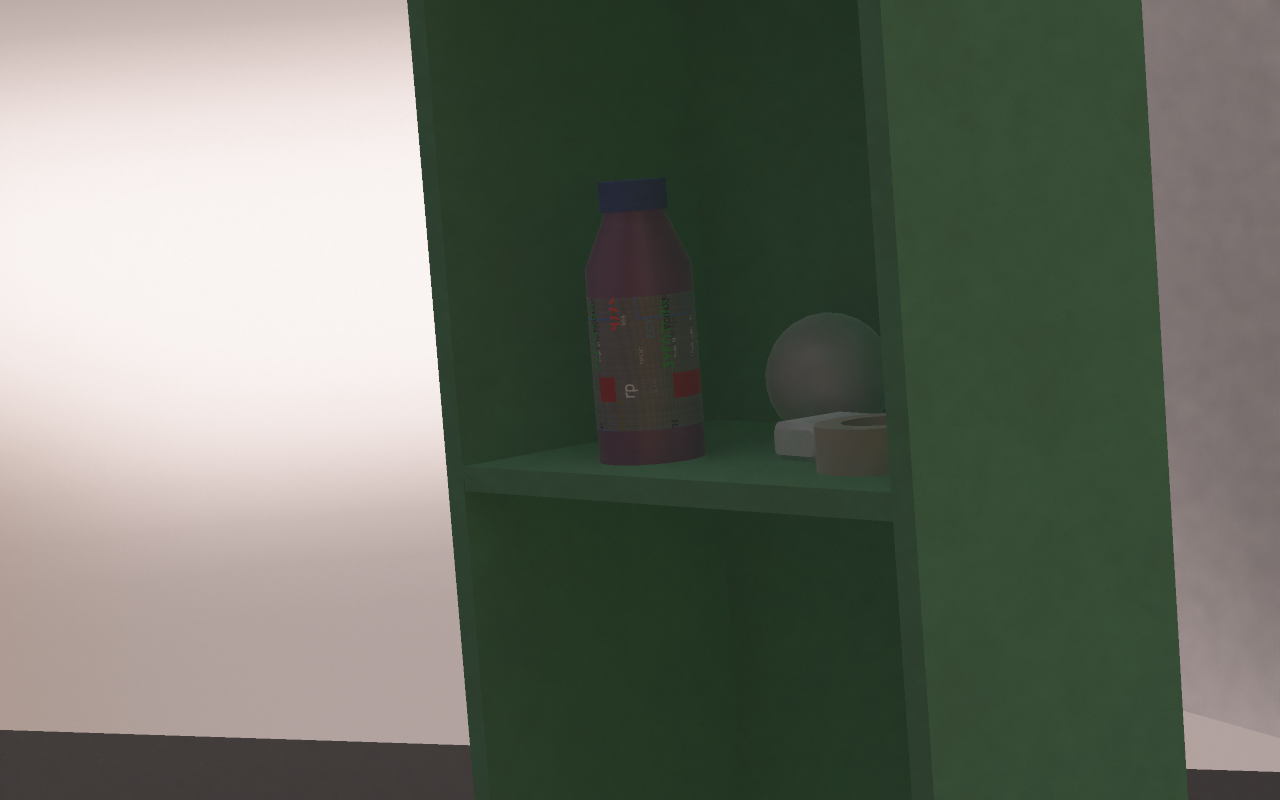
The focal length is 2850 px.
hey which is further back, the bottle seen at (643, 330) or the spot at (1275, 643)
spot at (1275, 643)
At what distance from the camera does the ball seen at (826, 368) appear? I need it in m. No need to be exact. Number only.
1.2
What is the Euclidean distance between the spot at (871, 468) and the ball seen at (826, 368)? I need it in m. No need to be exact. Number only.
0.1
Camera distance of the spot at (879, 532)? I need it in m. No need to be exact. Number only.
1.3
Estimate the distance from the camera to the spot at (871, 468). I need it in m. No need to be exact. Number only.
1.1
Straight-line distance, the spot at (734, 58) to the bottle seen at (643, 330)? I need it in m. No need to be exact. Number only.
0.2
